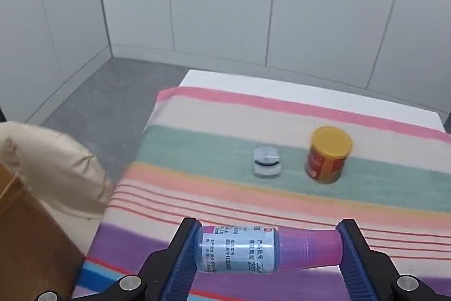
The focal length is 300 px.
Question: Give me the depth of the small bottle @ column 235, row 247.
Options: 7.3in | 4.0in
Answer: 4.0in

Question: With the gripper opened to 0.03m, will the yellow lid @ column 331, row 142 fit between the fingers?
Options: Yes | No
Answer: No

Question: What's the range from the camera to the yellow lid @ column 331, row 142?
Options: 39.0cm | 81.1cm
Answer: 39.0cm

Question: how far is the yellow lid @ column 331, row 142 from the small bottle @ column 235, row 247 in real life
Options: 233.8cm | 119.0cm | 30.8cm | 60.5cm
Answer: 30.8cm

